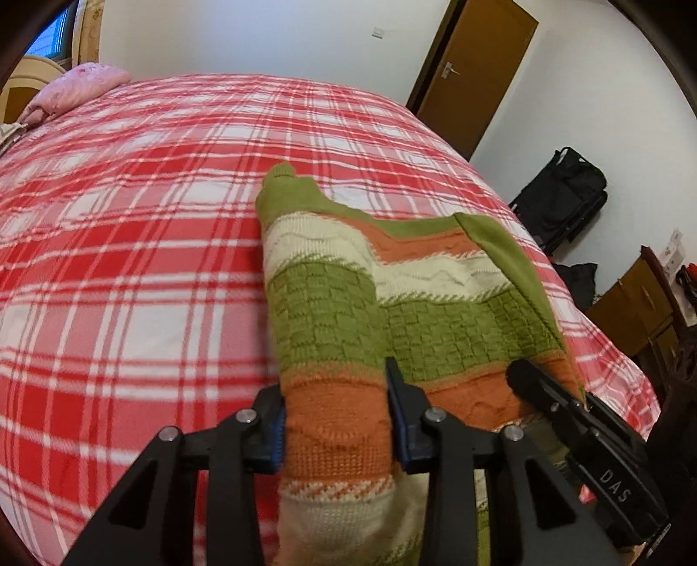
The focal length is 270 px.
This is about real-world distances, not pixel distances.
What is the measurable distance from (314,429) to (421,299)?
101 mm

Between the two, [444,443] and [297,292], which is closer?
[444,443]

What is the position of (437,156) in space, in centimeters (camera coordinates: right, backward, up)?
(20.9, -49.4, 30.4)

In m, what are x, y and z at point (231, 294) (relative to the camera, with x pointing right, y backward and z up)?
(-0.078, -0.180, 0.002)

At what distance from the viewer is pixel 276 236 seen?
13.0 cm

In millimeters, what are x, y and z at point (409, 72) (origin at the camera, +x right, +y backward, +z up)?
(562, -1540, 1835)

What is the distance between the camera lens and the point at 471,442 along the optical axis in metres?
0.062

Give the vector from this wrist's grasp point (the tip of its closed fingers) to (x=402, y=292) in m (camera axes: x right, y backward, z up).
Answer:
(0.036, -0.022, 0.038)

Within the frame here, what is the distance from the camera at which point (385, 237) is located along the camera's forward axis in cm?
18.2

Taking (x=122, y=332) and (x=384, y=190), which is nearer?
(x=122, y=332)

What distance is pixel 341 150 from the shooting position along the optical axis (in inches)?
14.84

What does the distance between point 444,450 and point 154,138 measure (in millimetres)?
497

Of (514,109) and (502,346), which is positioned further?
(514,109)

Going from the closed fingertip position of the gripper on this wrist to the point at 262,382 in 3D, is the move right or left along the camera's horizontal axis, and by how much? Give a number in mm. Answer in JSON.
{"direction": "left", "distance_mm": 47}

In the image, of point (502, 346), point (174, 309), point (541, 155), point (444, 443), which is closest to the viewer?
point (444, 443)

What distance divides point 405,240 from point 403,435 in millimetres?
144

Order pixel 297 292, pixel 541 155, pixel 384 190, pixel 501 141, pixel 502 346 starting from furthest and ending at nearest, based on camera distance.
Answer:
pixel 501 141, pixel 541 155, pixel 384 190, pixel 502 346, pixel 297 292

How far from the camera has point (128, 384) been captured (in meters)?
0.119

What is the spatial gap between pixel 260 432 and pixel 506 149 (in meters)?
2.743

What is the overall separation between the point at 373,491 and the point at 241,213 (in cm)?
24.2

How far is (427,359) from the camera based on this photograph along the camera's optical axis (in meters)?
0.129

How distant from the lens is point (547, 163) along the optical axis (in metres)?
1.349

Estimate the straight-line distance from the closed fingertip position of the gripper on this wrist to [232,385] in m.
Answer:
0.068

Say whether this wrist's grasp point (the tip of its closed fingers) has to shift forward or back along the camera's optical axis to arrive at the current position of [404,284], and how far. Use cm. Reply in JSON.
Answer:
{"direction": "forward", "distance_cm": 2.6}

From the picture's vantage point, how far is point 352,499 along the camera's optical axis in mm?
63

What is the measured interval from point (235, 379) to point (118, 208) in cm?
22.6

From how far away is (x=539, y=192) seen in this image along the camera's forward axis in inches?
55.74
